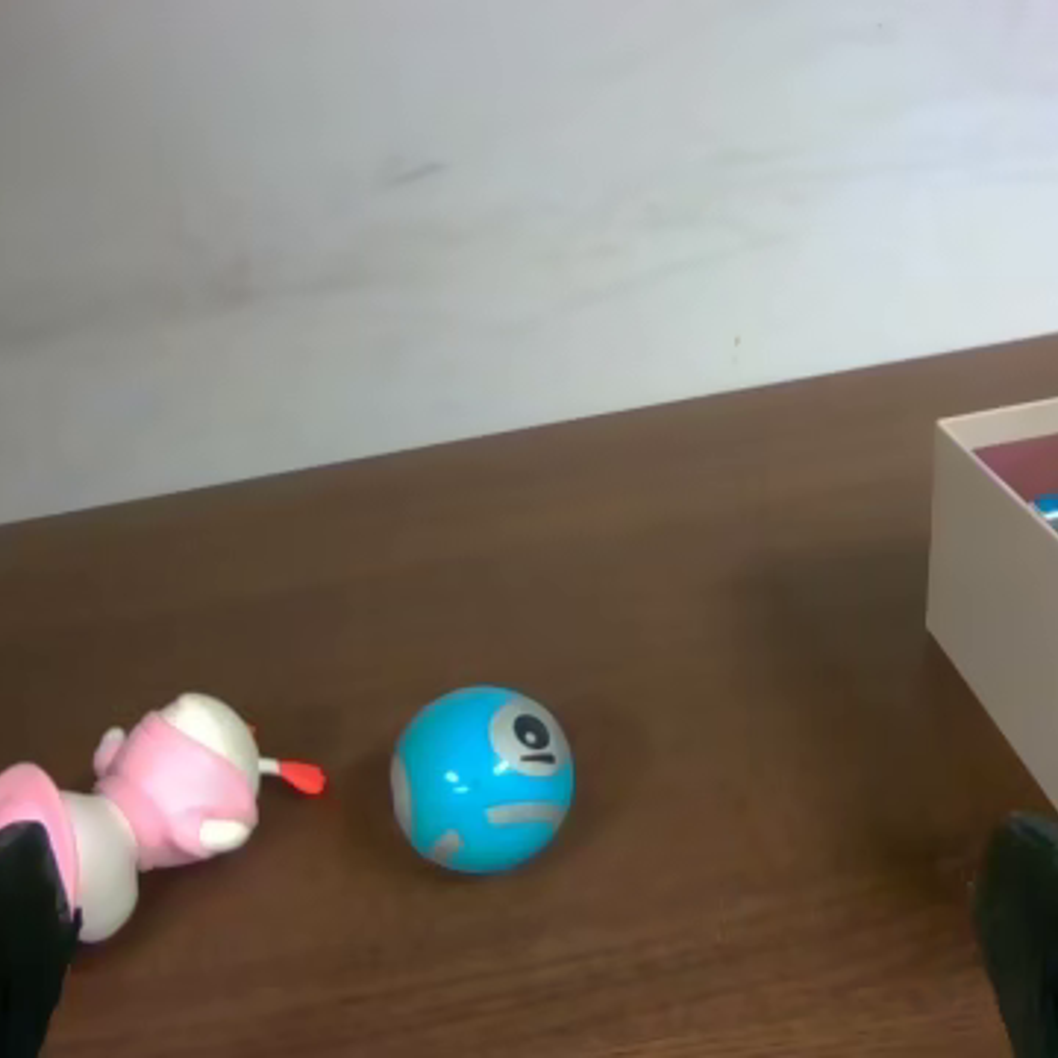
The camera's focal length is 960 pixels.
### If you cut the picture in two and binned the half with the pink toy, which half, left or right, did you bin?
Left

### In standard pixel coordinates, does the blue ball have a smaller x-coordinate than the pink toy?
No

